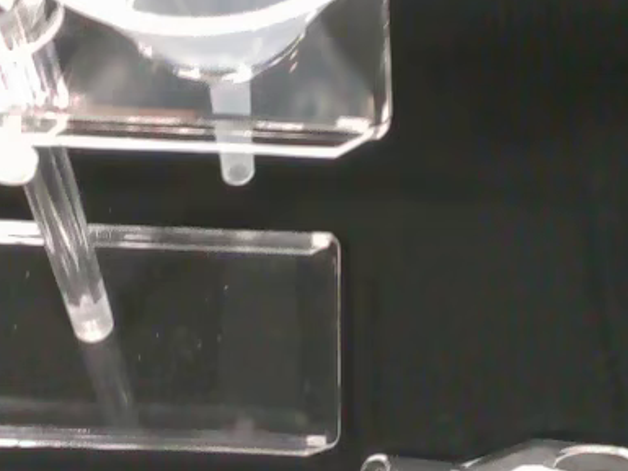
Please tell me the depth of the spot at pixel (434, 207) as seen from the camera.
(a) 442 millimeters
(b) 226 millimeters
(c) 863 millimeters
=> a
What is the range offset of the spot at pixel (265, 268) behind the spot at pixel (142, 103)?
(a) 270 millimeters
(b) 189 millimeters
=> b
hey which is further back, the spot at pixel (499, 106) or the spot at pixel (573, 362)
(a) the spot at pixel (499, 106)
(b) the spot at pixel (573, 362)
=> a
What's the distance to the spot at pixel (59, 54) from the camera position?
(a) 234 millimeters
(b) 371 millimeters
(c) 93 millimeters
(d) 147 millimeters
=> a
